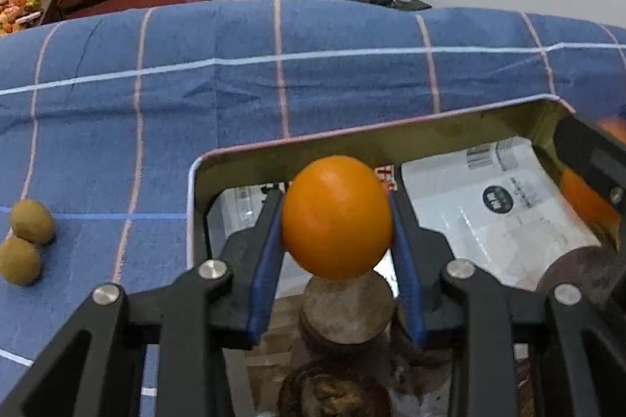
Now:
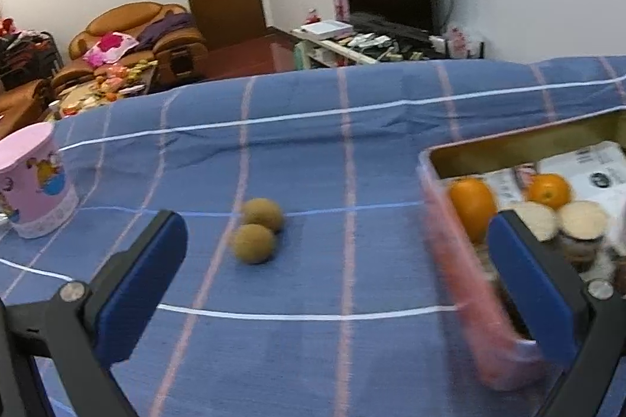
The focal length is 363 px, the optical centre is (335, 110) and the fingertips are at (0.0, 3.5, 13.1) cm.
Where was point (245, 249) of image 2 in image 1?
[7, 266]
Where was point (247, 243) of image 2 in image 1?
[9, 259]
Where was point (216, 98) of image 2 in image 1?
[19, 55]
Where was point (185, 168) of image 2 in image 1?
out of view
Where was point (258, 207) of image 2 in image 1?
[21, 214]
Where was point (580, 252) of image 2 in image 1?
[430, 360]
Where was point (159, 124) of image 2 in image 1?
out of view
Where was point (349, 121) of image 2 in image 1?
[141, 88]
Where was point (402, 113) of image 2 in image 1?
[209, 78]
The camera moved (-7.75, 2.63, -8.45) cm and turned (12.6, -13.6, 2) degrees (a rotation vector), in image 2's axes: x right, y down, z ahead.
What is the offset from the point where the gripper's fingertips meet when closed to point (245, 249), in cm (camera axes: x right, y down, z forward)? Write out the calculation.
Same point in image 1: (7, 266)
Lens distortion: too large to triangulate
Depth by eye ≈ 20.9 cm
Right of the camera ≈ -5.6 cm
Down from the camera ≈ 8.6 cm
Offset = (right, down, depth) - fingertips = (-5.6, 8.6, 20.9) - (0.0, 3.5, 13.1) = (-5.6, 5.1, 7.8) cm
Between the fingers? no
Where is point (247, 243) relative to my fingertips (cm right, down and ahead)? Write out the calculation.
Same point in image 1: (9, 259)
Lens distortion: too large to triangulate
Depth by eye ≈ 21.0 cm
Right of the camera ≈ -5.4 cm
Down from the camera ≈ 8.3 cm
Offset = (right, down, depth) - fingertips = (-5.4, 8.3, 21.0) - (0.0, 3.5, 13.1) = (-5.4, 4.8, 7.9) cm
Between the fingers? no
